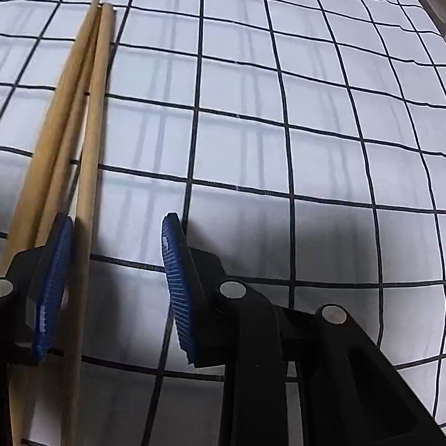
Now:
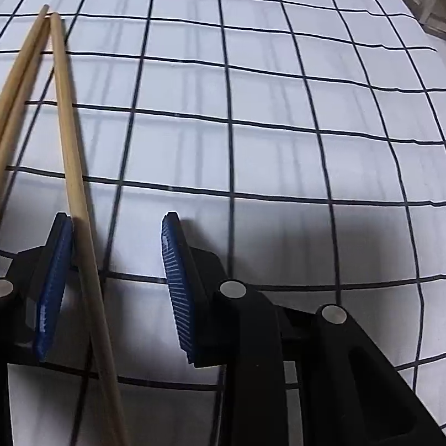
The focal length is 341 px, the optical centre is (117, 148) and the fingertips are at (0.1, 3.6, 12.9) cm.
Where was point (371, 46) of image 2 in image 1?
[404, 60]
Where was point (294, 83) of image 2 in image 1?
[339, 92]
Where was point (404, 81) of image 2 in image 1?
[433, 97]
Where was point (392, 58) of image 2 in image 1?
[422, 74]
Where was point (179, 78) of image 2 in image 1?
[237, 79]
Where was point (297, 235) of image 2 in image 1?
[331, 235]
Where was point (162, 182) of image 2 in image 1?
[227, 181]
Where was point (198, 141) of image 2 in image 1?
[259, 143]
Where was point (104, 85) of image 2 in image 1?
[165, 81]
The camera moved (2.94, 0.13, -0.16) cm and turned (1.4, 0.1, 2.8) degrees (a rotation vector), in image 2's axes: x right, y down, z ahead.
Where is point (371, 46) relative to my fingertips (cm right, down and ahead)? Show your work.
Same point in image 1: (404, 60)
Lens distortion: too large to triangulate
Depth by eye ≈ 17.8 cm
Right of the camera ≈ 17.4 cm
Down from the camera ≈ -7.0 cm
Offset = (right, down, depth) − fingertips = (17.4, -7.0, 17.8) − (0.1, 3.6, 12.9) = (17.3, -10.6, 4.9) cm
Is that point where the fingertips would close? no
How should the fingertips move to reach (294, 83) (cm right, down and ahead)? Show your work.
Same point in image 1: (339, 92)
Lens distortion: too large to triangulate
Depth by eye ≈ 16.8 cm
Right of the camera ≈ 9.8 cm
Down from the camera ≈ -3.6 cm
Offset = (right, down, depth) − fingertips = (9.8, -3.6, 16.8) − (0.1, 3.6, 12.9) = (9.7, -7.2, 3.9) cm
Is that point where the fingertips would close? no
